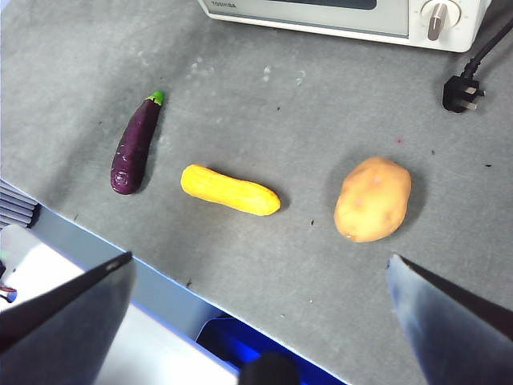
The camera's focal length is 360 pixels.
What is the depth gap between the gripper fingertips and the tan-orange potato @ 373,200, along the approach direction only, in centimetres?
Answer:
~18.9 centimetres.
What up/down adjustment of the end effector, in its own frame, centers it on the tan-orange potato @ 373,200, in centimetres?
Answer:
5.4 centimetres down.
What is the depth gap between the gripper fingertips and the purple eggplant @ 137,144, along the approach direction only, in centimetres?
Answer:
~36.8 centimetres.
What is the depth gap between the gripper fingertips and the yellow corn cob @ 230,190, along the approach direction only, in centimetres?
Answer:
~26.9 centimetres.
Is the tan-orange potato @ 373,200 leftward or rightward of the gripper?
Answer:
Right.
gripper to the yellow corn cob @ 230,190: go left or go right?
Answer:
Left.
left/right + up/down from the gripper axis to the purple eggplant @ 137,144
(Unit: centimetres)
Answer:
17.0 centimetres left and 4.7 centimetres down.
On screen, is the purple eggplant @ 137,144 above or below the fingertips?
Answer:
Above.
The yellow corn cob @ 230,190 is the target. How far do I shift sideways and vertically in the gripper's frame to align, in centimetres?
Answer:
3.6 centimetres left and 7.6 centimetres down.
